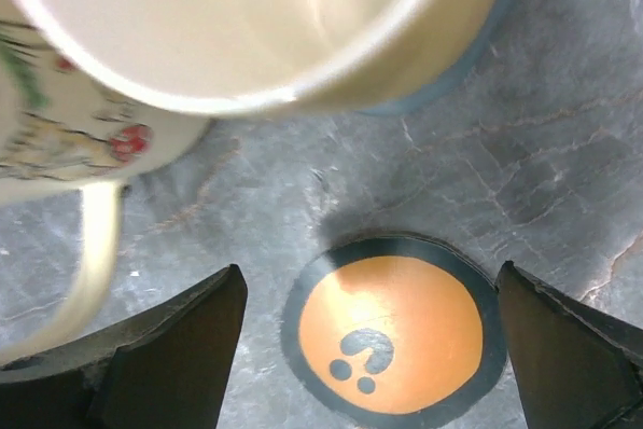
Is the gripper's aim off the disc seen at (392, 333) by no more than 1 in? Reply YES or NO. NO
